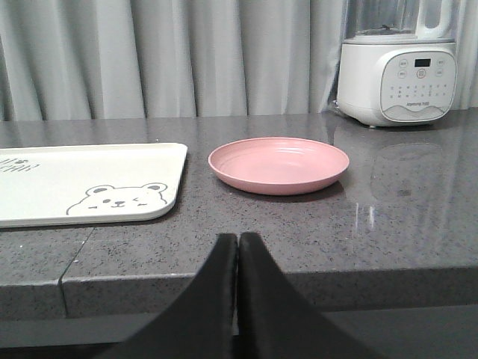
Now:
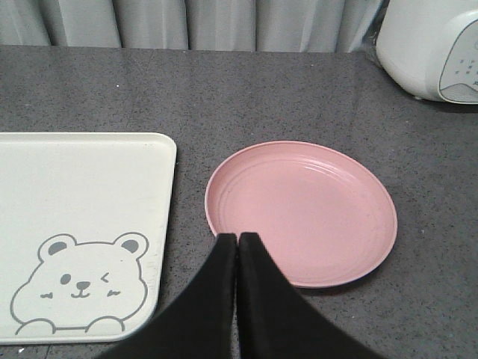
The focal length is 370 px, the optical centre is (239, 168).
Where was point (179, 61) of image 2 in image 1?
[189, 121]
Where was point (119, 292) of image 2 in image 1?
[146, 204]
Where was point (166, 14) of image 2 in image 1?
[179, 91]
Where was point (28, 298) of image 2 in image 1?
[79, 209]
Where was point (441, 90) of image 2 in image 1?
[384, 111]
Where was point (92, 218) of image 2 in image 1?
[125, 178]
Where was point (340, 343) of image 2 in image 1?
on the gripper
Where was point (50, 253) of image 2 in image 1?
[95, 192]
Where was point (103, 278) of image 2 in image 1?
[134, 199]
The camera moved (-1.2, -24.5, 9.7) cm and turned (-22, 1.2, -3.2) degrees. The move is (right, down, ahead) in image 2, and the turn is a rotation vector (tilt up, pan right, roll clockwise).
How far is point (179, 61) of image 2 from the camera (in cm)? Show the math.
Match in image 1: (189, 121)
Lens distortion: small
Without the rotation = (189, 121) rotated by (22, -1.2, 3.2) degrees = (181, -43)
Parallax in y = -43 − 61 = -104 px
Pixels from centre = -43 − 168 = -211 px
Depth = (focal length × move down − pixels from centre × move ahead) ÷ parallax = (370 × (-24.5) − (-211) × 9.7) ÷ (-104) = (-9065 − (-2046.7)) ÷ (-104) = -7018.3 ÷ (-104) = 67.5 cm
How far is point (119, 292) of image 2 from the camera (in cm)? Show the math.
Match in image 1: (146, 204)
Lens distortion: small
Without the rotation = (146, 204) rotated by (22, -1.2, 3.2) degrees = (136, 53)
Parallax in y = 53 − 292 = -239 px
Pixels from centre = 53 − 168 = -115 px
Depth = (focal length × move down − pixels from centre × move ahead) ÷ parallax = (370 × (-24.5) − (-115) × 9.7) ÷ (-239) = (-9065 − (-1115.5)) ÷ (-239) = -7949.5 ÷ (-239) = 33.3 cm
